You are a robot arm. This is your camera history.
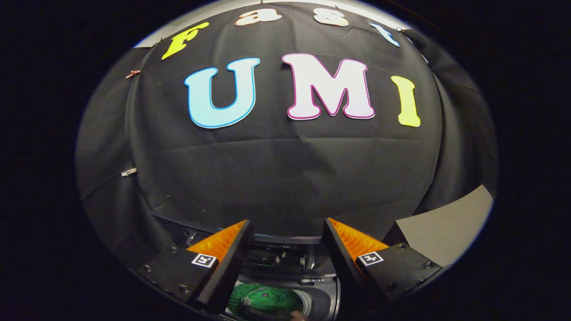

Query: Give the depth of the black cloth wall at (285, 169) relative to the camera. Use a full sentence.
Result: In camera coordinates, the black cloth wall at (285, 169) has a depth of 52.9 centimeters.
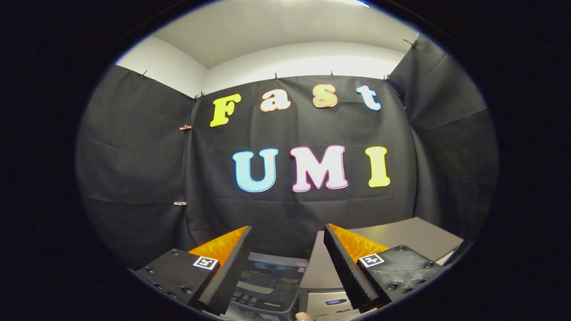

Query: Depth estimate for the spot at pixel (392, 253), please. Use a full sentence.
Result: Looking through the camera, the spot at pixel (392, 253) is about 6.1 centimeters away.
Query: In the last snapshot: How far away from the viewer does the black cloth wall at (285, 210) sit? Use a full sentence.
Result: In camera coordinates, the black cloth wall at (285, 210) has a depth of 86.7 centimeters.
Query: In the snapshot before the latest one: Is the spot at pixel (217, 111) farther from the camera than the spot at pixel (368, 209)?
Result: no
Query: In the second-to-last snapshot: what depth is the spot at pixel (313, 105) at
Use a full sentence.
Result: The depth of the spot at pixel (313, 105) is 45.5 centimeters.
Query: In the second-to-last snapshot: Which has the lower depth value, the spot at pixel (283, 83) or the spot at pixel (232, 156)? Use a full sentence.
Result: Of the spot at pixel (283, 83) and the spot at pixel (232, 156), nearest the camera position is the spot at pixel (283, 83).
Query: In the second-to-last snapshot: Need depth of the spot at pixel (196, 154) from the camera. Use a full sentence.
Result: From where the picture was taken, the spot at pixel (196, 154) is about 50.2 centimeters away.
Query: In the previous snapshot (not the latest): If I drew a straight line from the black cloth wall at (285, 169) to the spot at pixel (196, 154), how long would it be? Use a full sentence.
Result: The black cloth wall at (285, 169) and the spot at pixel (196, 154) are 36.5 centimeters apart.
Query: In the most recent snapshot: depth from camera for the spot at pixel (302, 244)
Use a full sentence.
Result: The image puts the spot at pixel (302, 244) at a depth of 80.0 centimeters.
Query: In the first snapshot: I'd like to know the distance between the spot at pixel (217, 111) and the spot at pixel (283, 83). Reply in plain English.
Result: Straight-line distance, the spot at pixel (217, 111) to the spot at pixel (283, 83): 26.1 centimeters.
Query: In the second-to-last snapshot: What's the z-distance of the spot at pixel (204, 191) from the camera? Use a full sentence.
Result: Measured from the camera, the spot at pixel (204, 191) is 55.7 centimeters away.
